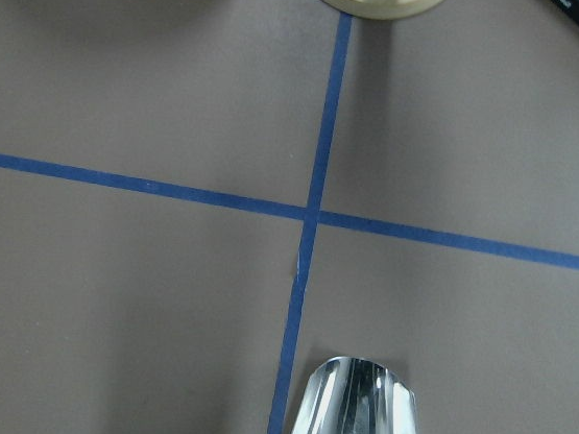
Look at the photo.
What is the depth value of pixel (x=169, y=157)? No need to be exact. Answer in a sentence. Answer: Measured from the camera, pixel (x=169, y=157) is 14 inches away.
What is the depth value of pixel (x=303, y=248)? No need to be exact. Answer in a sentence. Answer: Measured from the camera, pixel (x=303, y=248) is 14 inches away.
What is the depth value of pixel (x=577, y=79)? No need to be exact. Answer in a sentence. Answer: Measured from the camera, pixel (x=577, y=79) is 15 inches away.
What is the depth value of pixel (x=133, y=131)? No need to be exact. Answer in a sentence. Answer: Measured from the camera, pixel (x=133, y=131) is 14 inches away.
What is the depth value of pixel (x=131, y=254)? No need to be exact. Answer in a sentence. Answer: Measured from the camera, pixel (x=131, y=254) is 14 inches away.
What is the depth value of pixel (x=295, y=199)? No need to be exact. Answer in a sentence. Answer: Measured from the camera, pixel (x=295, y=199) is 14 inches away.
